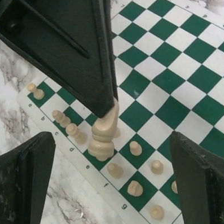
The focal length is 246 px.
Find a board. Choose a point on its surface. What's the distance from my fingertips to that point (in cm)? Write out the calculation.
Where the fingertips would meet: pixel (111, 137), depth: about 14.9 cm
Board: pixel (212, 65), depth: about 36.9 cm
Forward = object depth - fingertip depth = 36.9 - 14.9 = 22.0 cm
Right of the fingertips: about 14.5 cm
Down from the fingertips: about -8.0 cm
Total distance = sqrt(forward^2 + right^2 + down^2) = sqrt(22.0^2 + 14.5^2 + (-8.0)^2) = 27.5 cm
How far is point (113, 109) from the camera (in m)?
0.152
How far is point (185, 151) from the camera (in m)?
0.118
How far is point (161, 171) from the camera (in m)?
0.318
